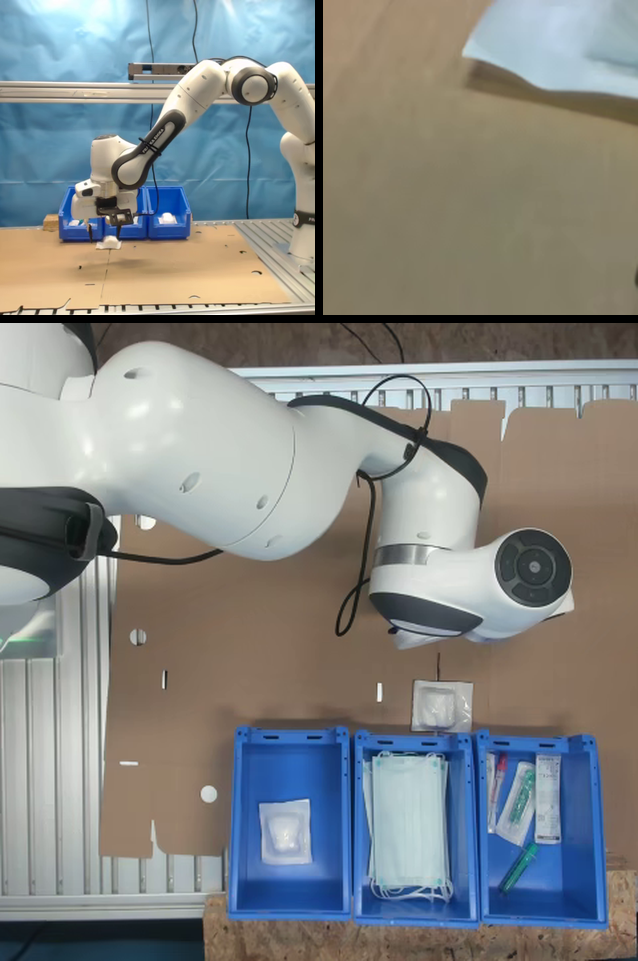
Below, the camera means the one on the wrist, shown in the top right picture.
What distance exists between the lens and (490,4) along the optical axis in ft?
0.77

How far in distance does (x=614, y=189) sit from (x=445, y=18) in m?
0.06

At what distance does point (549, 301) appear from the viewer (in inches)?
6.99

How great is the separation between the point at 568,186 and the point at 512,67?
33 millimetres

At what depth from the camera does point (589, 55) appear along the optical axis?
0.22m

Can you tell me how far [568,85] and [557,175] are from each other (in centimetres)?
2.3

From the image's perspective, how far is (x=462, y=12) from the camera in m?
0.23

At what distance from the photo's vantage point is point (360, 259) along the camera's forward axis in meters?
0.18

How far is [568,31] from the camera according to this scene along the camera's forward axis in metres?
0.22

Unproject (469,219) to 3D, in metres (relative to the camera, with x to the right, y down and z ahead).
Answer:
(-0.002, 0.012, 0.191)

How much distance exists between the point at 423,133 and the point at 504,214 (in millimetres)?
28

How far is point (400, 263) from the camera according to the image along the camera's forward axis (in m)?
0.18

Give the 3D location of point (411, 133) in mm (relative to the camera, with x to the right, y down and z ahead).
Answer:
(-14, -5, 207)

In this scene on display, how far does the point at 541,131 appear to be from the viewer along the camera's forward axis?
0.679ft

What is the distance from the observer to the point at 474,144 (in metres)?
0.20

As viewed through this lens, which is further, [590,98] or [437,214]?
[590,98]

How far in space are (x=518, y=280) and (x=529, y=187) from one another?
0.076ft

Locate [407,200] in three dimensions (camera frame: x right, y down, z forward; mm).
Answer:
(-14, 9, 194)
